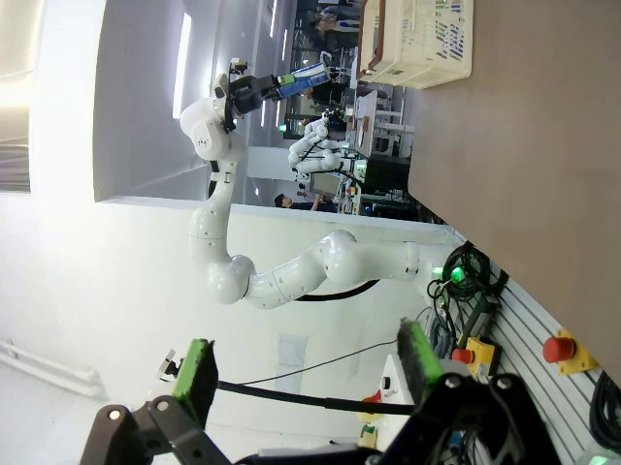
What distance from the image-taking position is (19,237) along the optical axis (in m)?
1.911

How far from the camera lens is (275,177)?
525.7 cm

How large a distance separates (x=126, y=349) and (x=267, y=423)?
1183 millimetres

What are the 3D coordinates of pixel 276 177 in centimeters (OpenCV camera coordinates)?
(-52.5, -93.8, 525.1)

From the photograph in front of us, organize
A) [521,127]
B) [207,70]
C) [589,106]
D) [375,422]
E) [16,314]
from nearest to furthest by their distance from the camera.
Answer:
[589,106] < [521,127] < [375,422] < [16,314] < [207,70]

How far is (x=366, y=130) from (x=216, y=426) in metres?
2.552

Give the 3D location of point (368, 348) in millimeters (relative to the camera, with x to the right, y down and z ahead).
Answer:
(375, 709, 2152)

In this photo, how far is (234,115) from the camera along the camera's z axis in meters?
0.870

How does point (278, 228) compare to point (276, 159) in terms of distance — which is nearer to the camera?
point (278, 228)

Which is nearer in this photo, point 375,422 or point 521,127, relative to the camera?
point 521,127

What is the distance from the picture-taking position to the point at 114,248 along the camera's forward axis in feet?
6.334

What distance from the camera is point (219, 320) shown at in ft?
6.835

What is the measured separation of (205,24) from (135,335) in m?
2.939

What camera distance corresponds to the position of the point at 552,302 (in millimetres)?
362

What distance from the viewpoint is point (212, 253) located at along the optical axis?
0.939 m

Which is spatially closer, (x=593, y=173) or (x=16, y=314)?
(x=593, y=173)

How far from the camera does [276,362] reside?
220.1 cm

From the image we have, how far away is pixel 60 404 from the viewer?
6.938 feet

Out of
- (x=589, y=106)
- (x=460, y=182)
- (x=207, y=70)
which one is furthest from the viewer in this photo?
(x=207, y=70)

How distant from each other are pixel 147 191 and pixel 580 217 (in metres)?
2.729

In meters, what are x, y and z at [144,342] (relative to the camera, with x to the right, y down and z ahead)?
(-1.151, 0.718, 2.145)

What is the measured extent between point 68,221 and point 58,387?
1606 millimetres

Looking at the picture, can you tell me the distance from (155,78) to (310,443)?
3.064 metres
